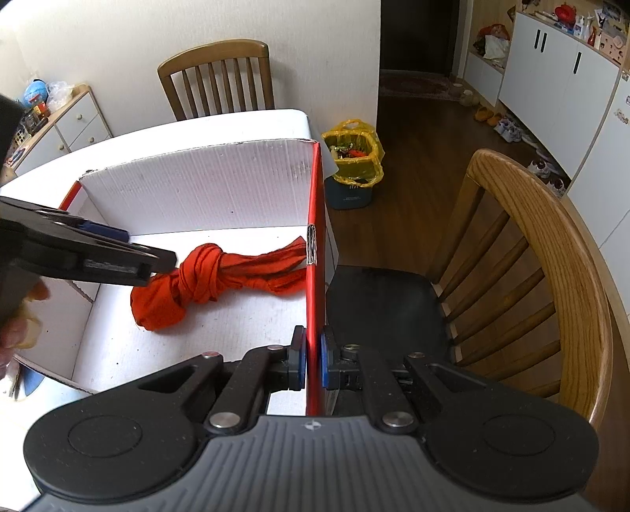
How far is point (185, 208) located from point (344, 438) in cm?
29.5

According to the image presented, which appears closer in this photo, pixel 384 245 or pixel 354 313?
pixel 354 313

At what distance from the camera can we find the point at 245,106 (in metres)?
1.019

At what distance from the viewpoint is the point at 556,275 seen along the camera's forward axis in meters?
0.278

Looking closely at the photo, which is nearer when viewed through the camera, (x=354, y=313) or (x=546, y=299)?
(x=354, y=313)

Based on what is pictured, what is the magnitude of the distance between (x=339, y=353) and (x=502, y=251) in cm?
128.7

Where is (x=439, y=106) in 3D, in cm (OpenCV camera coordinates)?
(98.5, -122.1, 190.3)

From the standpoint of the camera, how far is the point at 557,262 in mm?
276

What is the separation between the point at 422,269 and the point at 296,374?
1109 millimetres

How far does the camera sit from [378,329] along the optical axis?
2.041 ft

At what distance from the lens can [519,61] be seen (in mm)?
1281

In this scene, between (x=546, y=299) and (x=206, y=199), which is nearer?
(x=206, y=199)

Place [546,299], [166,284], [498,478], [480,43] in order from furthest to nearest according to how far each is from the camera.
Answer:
[480,43]
[546,299]
[166,284]
[498,478]

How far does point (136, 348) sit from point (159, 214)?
150 mm

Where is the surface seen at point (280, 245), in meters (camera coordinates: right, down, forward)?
(-0.033, -0.018, 0.302)

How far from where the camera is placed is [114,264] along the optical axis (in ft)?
0.533

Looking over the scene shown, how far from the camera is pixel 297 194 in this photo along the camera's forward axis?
0.901 ft

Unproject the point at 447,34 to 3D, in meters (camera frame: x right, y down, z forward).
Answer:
(1.218, -2.077, 1.855)

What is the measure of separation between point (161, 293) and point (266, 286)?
0.333ft

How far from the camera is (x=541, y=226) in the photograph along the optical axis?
0.988ft

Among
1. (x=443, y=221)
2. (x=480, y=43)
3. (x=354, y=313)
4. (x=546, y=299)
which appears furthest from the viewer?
(x=480, y=43)

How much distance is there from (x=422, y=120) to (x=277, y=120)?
1.720 m

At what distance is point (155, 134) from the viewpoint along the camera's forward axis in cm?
47.9
